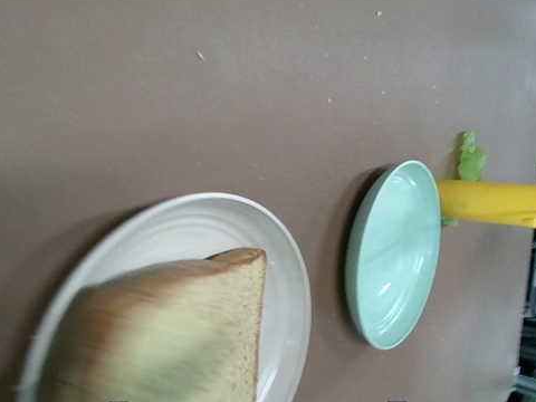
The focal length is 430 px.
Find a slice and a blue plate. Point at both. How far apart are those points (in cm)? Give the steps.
Slice: at (161, 340), depth ≈ 23.1 cm
Blue plate: at (393, 245), depth ≈ 48.6 cm
Difference across the image ≈ 19.4 cm
Depth difference = 48.6 - 23.1 = 25.5 cm
Straight-line distance = √(difference across the image² + depth difference²) = √(19.4² + 25.5²) = 32.0 cm
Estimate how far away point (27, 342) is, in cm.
19.8
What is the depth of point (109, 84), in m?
0.211
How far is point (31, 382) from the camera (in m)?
0.181
